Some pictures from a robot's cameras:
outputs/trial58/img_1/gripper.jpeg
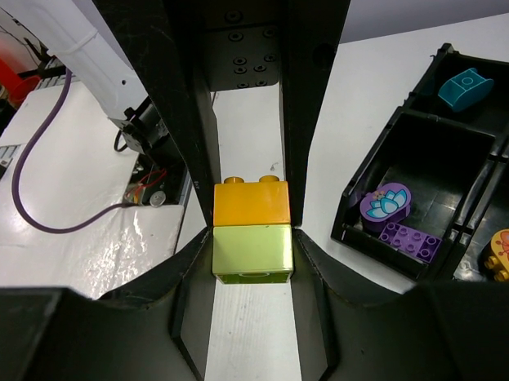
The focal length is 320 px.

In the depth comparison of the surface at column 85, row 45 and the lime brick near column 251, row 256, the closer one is the lime brick near column 251, row 256.
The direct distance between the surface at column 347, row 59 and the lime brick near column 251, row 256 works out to 56.7 cm.
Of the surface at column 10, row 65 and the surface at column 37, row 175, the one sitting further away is the surface at column 10, row 65.
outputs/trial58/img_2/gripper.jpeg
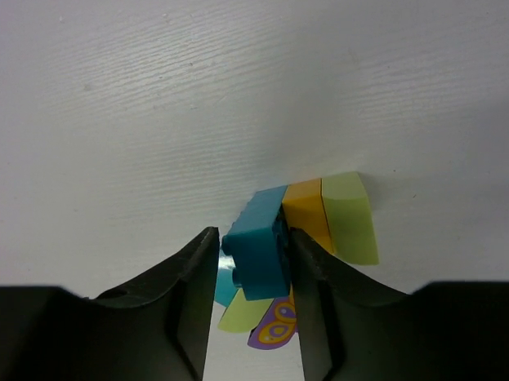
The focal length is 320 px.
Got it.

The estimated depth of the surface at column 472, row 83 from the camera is 15.4 cm.
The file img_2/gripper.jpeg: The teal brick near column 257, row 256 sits 12.9 cm from the camera.
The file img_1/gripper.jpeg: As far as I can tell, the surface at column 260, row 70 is 15.9 cm from the camera.
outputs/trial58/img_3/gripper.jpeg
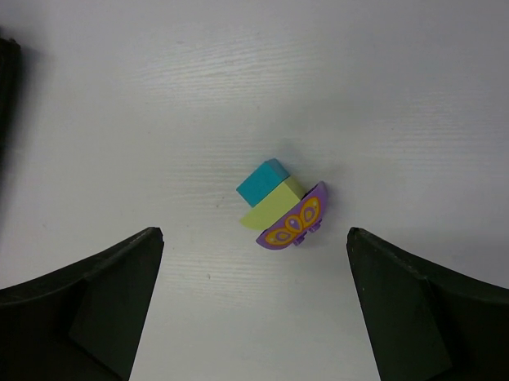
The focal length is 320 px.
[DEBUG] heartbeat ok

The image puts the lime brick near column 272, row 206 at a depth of 23.5 cm.
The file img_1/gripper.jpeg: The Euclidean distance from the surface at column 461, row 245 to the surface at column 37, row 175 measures 77.1 cm.
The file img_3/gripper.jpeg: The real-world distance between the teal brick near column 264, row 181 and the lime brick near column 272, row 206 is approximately 1.9 cm.
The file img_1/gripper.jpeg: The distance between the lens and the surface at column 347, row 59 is 59.4 cm.
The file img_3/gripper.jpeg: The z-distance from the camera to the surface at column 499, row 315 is 5.6 cm.
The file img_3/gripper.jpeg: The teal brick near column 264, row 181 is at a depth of 23.3 cm.
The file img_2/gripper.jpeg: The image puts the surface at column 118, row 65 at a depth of 18.4 cm.
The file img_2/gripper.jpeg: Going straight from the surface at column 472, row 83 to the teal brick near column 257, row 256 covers 13.3 cm.
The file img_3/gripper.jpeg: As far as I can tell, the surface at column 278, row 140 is 25.7 cm from the camera.
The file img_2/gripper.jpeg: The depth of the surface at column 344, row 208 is 13.7 cm.
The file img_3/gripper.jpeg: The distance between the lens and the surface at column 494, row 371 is 6.1 cm.
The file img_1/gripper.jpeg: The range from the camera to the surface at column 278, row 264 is 12.4 cm.
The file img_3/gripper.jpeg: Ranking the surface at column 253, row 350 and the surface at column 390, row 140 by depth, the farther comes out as the surface at column 253, row 350.
